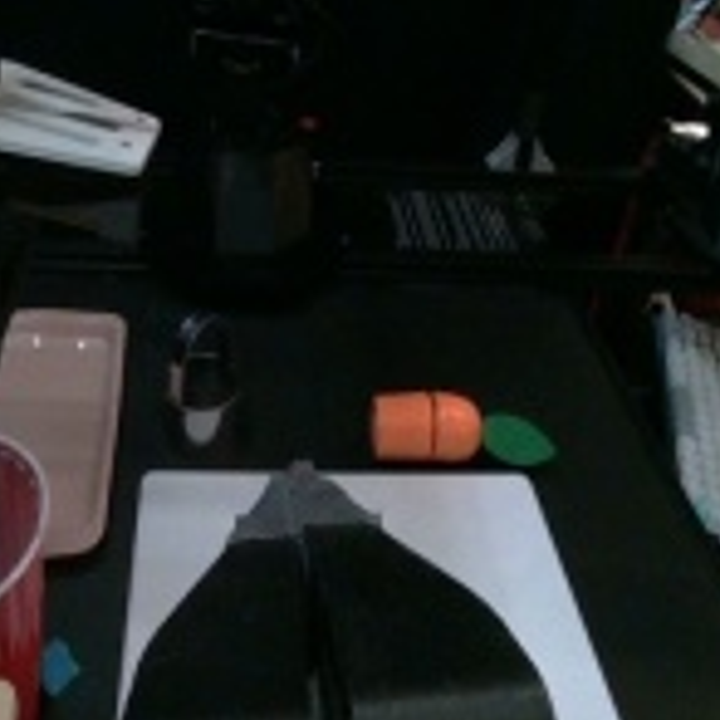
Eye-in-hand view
The z-distance from the camera to the pink tray at (56, 423) is 54.0 cm.
The z-distance from the camera to the spot at (134, 609) is 43.7 cm.
The z-distance from the camera to the spot at (644, 673) is 46.3 cm.
The z-distance from the camera to the spot at (100, 624) is 42.9 cm.
The z-distance from the camera to the spot at (604, 457) is 59.4 cm.
The z-distance from the camera to the spot at (506, 183) is 82.0 cm.
